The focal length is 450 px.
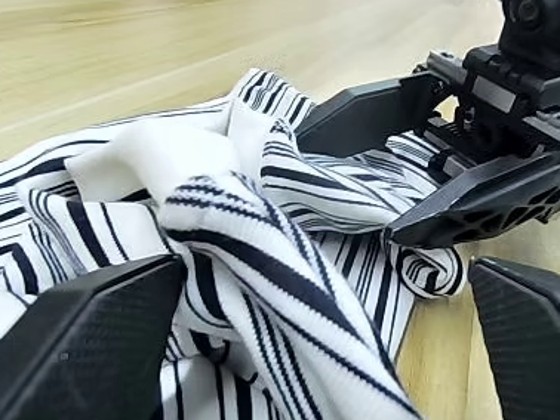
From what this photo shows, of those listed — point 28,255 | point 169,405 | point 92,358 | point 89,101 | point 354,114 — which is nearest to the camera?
point 92,358

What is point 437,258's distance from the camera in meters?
0.178

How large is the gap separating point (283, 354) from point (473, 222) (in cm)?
10.3

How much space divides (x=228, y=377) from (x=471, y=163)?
14.1 cm

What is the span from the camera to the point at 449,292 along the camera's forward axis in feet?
0.584

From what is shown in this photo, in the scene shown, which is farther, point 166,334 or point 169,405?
point 169,405

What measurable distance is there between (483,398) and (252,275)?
103 mm

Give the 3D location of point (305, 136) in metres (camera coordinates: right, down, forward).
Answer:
(0.011, -0.031, 0.192)

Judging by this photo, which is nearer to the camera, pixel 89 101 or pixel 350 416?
pixel 350 416

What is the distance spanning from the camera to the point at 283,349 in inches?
4.01

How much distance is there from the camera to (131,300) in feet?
0.267

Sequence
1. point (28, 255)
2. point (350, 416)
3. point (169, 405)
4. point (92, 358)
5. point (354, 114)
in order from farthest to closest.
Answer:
point (354, 114)
point (28, 255)
point (169, 405)
point (350, 416)
point (92, 358)

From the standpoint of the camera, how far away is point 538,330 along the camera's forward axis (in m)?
0.064

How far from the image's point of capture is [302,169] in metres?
0.163

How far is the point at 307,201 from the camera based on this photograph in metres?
0.165

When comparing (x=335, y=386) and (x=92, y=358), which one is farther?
(x=335, y=386)

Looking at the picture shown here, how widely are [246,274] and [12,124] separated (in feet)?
0.613

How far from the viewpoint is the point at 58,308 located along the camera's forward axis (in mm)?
70

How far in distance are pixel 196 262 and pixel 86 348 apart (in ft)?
0.157

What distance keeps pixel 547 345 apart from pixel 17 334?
0.076 metres

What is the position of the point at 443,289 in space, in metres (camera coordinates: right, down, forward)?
(0.068, 0.033, 0.177)

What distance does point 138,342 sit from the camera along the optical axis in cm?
8.3

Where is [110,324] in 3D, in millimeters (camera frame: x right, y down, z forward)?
(-27, 18, 74)
